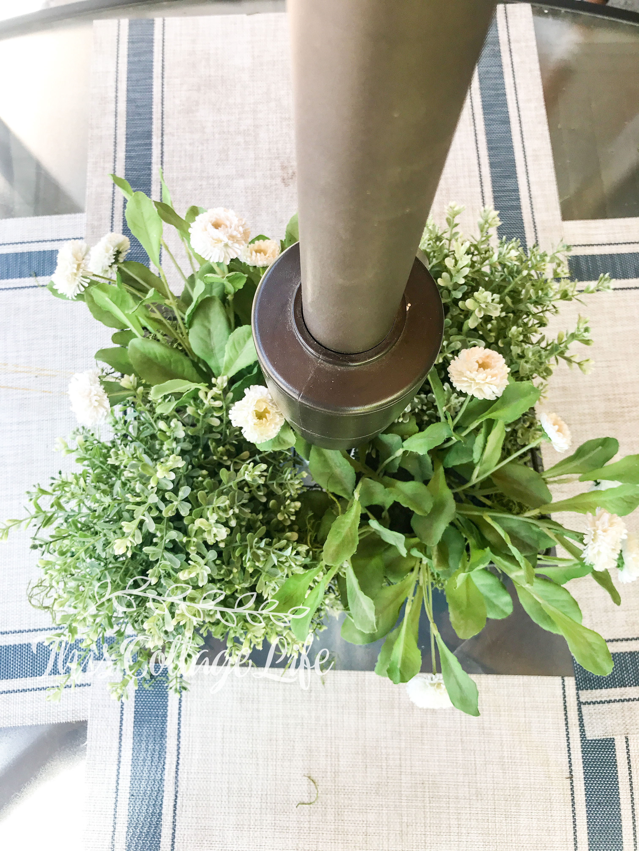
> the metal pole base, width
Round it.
8 cm.
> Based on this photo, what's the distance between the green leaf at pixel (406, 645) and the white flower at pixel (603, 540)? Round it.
13 cm.
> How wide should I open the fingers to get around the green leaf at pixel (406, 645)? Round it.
2 cm.
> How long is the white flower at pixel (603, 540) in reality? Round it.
3 cm.
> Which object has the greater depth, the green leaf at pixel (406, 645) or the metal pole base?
The green leaf.
